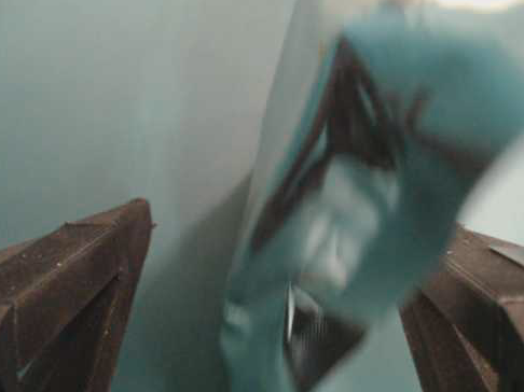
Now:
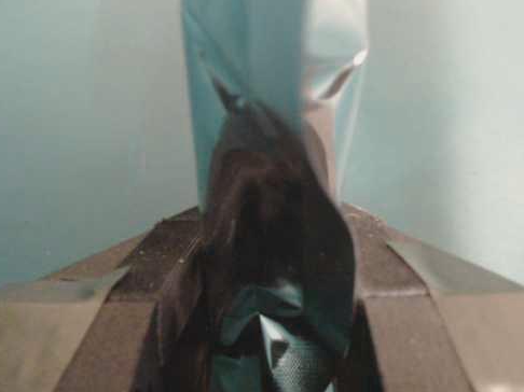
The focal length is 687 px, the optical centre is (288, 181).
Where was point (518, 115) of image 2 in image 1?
[504, 190]
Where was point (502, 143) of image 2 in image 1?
[490, 214]
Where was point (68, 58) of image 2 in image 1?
[104, 102]
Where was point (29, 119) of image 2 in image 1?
[65, 154]
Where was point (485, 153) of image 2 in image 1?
[475, 221]
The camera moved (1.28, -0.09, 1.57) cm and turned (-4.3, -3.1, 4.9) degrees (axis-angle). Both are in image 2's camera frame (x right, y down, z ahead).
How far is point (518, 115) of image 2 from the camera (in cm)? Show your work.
Same point in image 1: (504, 190)
Lens distortion: small
Corrected for the turn = (504, 190) rotated by (4.3, 3.1, -4.9) degrees = (544, 118)
Parallax in x = 544 - 518 = 26 px
Pixels from centre = 544 - 288 = 256 px
Depth = (focal length · move right - pixels from centre · move ahead) / parallax = (687 · 1.28 - 256 · 1.57) / 26 = (879.36 - 401.92) / 26 = 477.44 / 26 = 18.4 cm
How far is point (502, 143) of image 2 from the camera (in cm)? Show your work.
Same point in image 1: (490, 214)
Lens distortion: small
Corrected for the turn = (490, 214) rotated by (4.3, 3.1, -4.9) degrees = (531, 143)
Parallax in x = 531 - 502 = 29 px
Pixels from centre = 531 - 288 = 243 px
Depth = (focal length · move right - pixels from centre · move ahead) / parallax = (687 · 1.28 - 243 · 1.57) / 29 = (879.36 - 381.51) / 29 = 497.85 / 29 = 17.2 cm
